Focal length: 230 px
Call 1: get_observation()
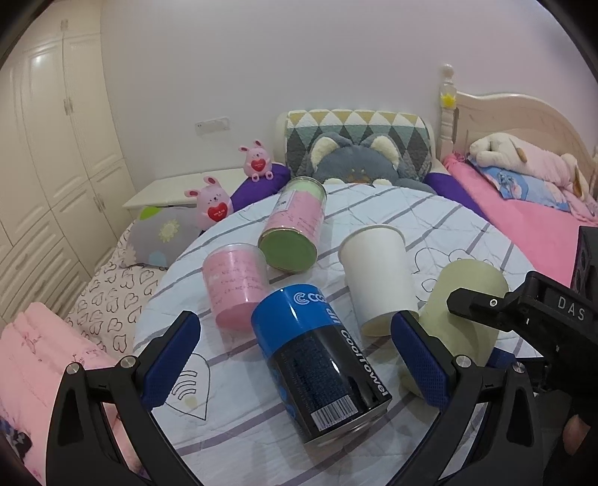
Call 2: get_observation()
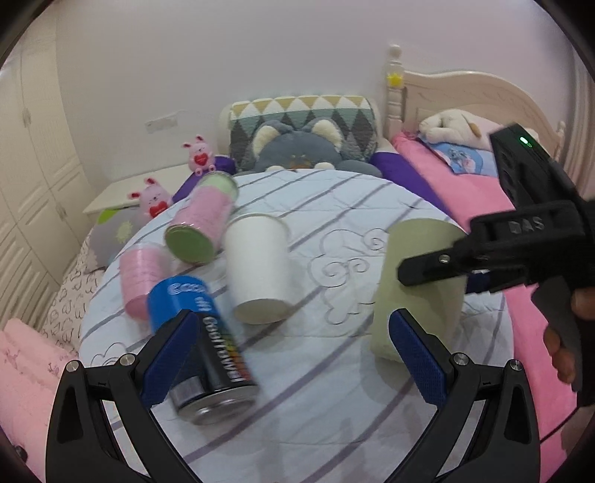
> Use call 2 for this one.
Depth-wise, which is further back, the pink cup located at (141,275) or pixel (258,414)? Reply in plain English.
The pink cup located at (141,275).
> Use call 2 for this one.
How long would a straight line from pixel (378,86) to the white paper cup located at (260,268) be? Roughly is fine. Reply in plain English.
~45 inches
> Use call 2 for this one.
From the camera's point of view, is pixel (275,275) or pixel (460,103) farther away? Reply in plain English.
Pixel (460,103), it's more distant.
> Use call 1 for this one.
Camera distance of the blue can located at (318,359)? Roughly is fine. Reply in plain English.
About 5 inches.
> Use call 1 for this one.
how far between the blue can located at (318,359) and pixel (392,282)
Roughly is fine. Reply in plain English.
4 inches or so.
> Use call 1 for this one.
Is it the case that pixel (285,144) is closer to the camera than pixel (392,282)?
no
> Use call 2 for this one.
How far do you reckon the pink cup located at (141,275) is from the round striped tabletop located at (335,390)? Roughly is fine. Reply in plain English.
Just about 8 inches.
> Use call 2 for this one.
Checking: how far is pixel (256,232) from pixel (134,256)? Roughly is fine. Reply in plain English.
Close to 5 inches.
